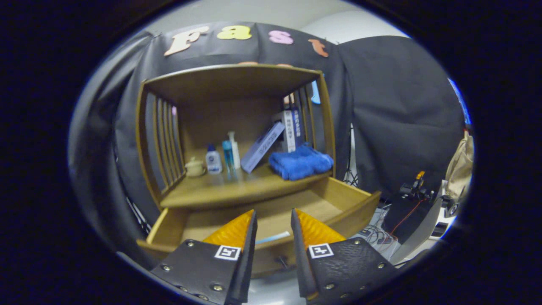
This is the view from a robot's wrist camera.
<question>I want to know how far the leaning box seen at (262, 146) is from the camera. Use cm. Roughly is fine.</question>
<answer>53</answer>
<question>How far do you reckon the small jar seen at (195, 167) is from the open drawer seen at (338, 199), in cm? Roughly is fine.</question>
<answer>56</answer>
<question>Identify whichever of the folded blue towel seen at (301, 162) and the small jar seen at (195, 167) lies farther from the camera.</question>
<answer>small jar</answer>
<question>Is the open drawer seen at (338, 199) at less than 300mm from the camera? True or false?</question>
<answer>false</answer>
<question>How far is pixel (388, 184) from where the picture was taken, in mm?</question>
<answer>862</answer>
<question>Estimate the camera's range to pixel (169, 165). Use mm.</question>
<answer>398</answer>
